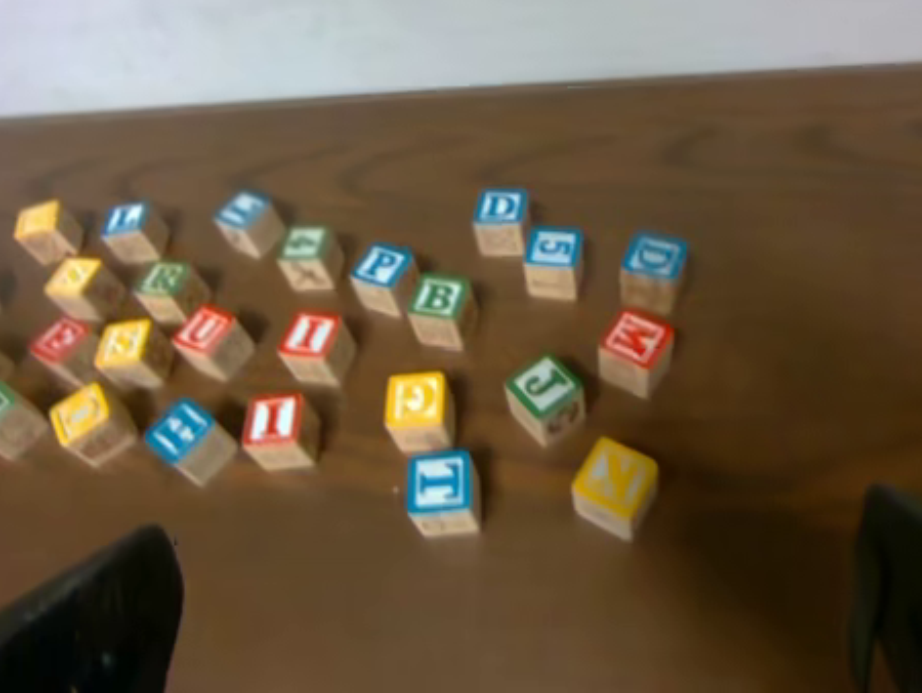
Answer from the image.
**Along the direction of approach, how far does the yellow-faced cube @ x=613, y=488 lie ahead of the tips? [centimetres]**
17.0 cm

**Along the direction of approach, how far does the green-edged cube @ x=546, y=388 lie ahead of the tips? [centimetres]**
21.9 cm

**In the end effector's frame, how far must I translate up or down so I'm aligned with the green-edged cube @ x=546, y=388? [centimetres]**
9.9 cm down

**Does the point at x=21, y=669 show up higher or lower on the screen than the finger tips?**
lower

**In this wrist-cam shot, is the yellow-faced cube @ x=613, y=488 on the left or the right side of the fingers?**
right

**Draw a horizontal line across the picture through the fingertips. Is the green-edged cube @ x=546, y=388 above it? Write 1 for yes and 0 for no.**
1

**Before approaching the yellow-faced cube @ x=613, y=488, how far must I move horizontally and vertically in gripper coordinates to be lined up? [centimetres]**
5.2 cm to the right and 12.2 cm down

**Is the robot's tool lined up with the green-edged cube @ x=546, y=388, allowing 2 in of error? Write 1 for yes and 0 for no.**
0

